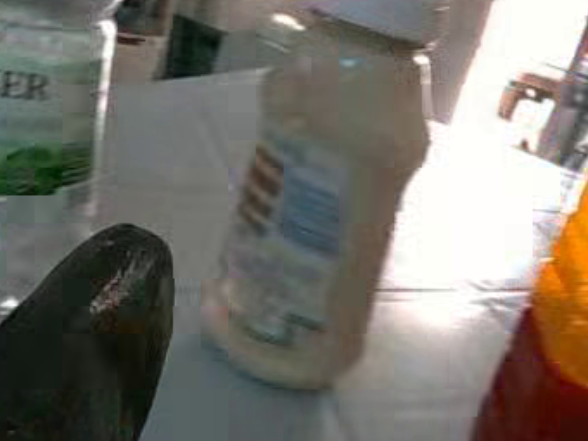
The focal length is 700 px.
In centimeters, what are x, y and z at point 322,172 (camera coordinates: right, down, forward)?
(0.9, -1.4, 20.4)

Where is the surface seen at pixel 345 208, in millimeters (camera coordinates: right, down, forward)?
(15, -3, 203)

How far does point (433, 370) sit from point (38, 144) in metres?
0.16

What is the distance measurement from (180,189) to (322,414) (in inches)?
6.95

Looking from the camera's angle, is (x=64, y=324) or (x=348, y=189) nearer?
(x=64, y=324)

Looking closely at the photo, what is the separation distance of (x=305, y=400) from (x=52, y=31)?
0.433 ft

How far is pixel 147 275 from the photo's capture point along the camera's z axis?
91 mm

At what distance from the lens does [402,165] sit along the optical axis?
7.69 inches

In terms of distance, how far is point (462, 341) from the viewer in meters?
0.29

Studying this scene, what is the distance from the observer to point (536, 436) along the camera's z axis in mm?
175

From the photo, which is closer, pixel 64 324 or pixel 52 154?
pixel 64 324

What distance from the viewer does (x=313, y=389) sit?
0.759ft

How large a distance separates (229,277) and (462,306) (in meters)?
0.13

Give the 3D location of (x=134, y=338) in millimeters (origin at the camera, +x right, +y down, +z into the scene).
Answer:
(-19, 14, 83)

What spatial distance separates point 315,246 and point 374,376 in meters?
0.06

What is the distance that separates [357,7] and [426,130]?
0.04m

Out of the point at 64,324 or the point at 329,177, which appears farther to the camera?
the point at 329,177

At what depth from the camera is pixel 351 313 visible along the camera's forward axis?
215 millimetres

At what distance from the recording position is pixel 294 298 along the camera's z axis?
0.715 ft

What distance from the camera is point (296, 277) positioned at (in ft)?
0.71

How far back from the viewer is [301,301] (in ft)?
0.71
